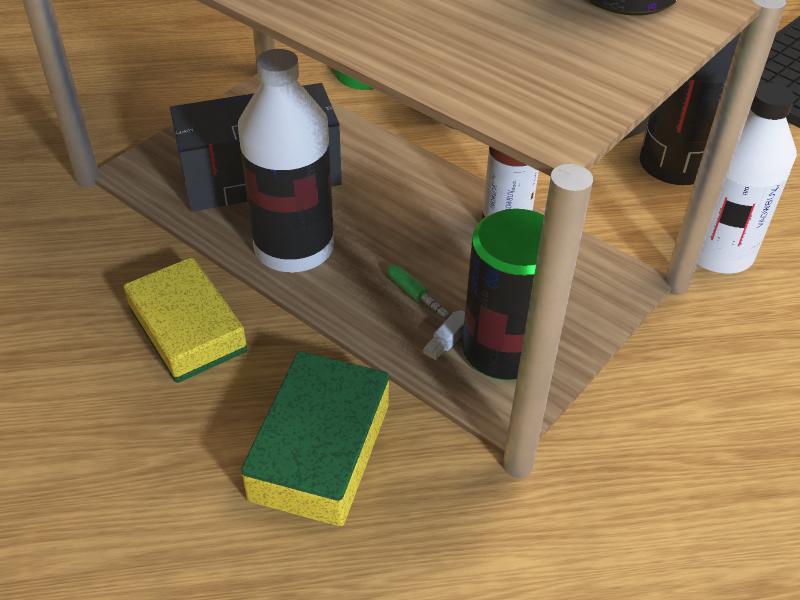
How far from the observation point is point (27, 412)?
71.0 cm

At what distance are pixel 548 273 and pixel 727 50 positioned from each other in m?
0.39

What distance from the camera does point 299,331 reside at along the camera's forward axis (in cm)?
76.8

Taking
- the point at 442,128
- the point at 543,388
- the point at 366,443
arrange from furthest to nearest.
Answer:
the point at 442,128, the point at 366,443, the point at 543,388

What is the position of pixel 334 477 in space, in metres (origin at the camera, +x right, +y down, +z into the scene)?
(-0.043, 0.117, 0.629)

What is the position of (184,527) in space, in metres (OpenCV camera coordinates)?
(-0.146, 0.154, 0.646)

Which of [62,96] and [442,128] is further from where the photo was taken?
[442,128]

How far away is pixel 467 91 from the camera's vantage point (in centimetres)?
54.2

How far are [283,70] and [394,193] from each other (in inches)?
8.56

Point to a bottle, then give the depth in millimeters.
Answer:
[752,183], 749 millimeters

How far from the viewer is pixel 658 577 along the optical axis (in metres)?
0.63

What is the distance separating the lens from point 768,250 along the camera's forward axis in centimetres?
84.2

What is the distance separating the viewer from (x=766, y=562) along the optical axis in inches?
25.01

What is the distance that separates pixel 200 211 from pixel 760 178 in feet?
1.55

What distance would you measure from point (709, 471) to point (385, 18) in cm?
38.7

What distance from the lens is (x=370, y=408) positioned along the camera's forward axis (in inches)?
26.31

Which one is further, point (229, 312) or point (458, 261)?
point (458, 261)

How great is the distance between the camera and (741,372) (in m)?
0.75
